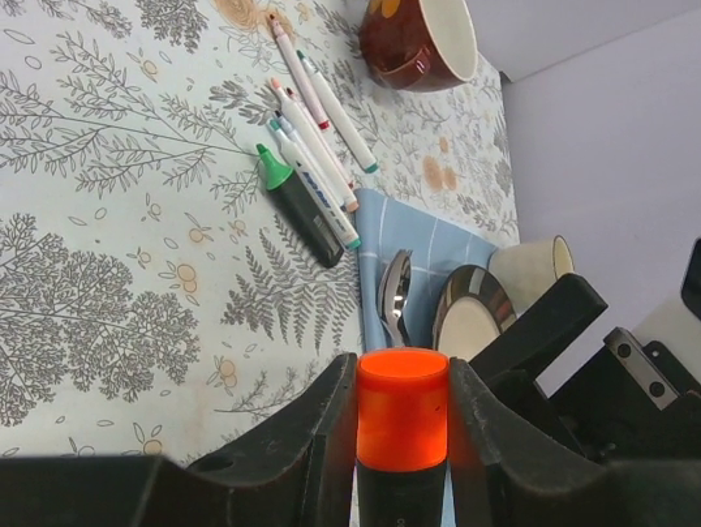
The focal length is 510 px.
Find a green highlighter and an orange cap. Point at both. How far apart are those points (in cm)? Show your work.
Green highlighter: pixel (288, 192), depth ≈ 34.3 cm
Orange cap: pixel (404, 382), depth ≈ 13.3 cm
Offset in the image plane ≈ 12.5 cm
Depth offset = 34.3 - 13.3 = 21.0 cm
Total distance = √(offset in the image plane² + depth offset²) = √(12.5² + 21.0²) = 24.4 cm
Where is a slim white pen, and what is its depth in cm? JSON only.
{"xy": [282, 37], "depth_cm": 37.2}
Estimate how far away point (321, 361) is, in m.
0.366
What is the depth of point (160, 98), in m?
0.288
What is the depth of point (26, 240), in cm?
22.2
